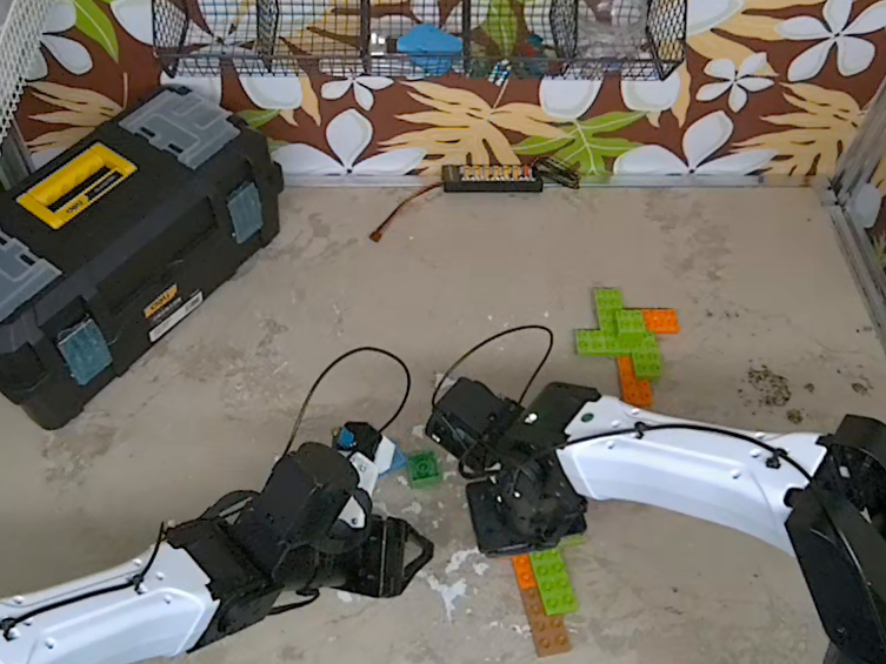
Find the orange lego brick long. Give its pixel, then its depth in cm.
(631, 388), 101.5 cm
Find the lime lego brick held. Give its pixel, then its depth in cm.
(621, 332), 103.3 cm
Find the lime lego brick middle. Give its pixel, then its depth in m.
(599, 342), 1.045 m
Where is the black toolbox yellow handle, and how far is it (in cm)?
(66, 275), 90.1 cm
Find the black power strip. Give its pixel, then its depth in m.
(457, 176), 1.228 m
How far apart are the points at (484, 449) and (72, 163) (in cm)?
60.0
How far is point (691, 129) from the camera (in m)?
1.214
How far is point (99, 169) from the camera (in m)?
1.005
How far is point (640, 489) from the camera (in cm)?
58.3
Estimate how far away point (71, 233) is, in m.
0.949
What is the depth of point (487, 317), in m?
1.086
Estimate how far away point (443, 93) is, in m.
1.149
